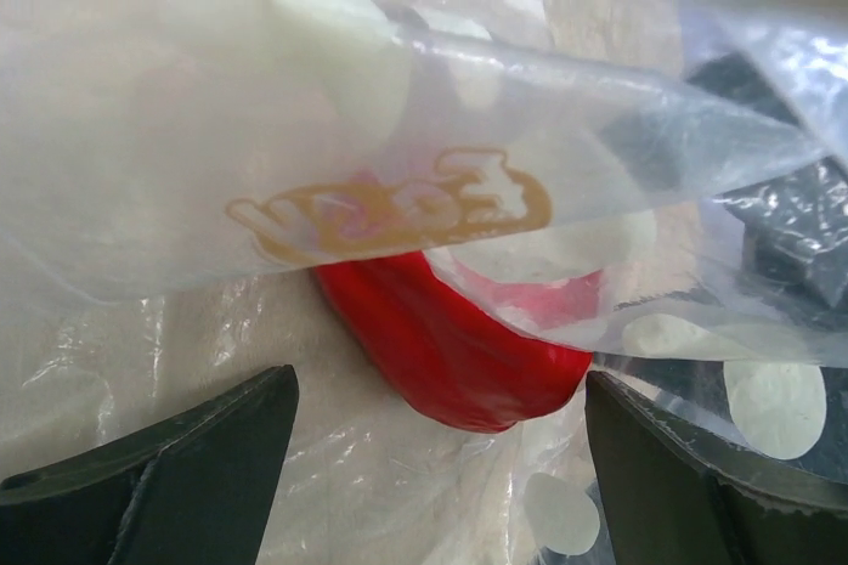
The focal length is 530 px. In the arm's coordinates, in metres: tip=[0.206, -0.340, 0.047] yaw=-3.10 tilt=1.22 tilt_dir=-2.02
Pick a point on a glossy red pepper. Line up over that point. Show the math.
Glossy red pepper: at (481, 377)
Where the gripper would land: (438, 380)
Gap right in the image ≈ 0.002 m
Gap up in the image ≈ 0.001 m
Image right, in the arm's axes = (cos(yaw), sin(yaw)) = (cos(-3.10), sin(-3.10)) = (-0.999, -0.042)
Image up, in the arm's axes = (-sin(yaw), cos(yaw)) = (0.042, -0.999)
Move = gap right × image right + gap up × image up = 0.002 × (-0.999, -0.042) + 0.001 × (0.042, -0.999) = (-0.002, -0.001) m
Target = tip + move = (0.206, -0.340) + (-0.002, -0.001) = (0.204, -0.341) m
Length of the move = √((-0.002)² + (-0.001)²) = 0.002 m
Lined up before the move (within 0.02 m)? 0.002 < 0.02, so yes
